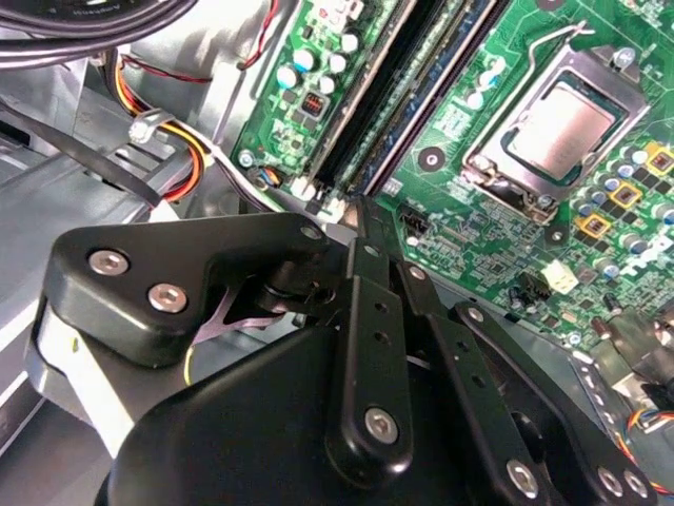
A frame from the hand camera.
**Please verify whether the lens is less than 48cm from the green motherboard near column 506, row 242. (Y/N)**
Y

**From the camera, how far is the processor socket near column 558, row 131? Tell me briefly.**
About 17.3cm.

**Please tell me whether the spot at column 643, row 128 or the spot at column 385, row 283 is farther from the camera. Tell me briefly.**
the spot at column 643, row 128

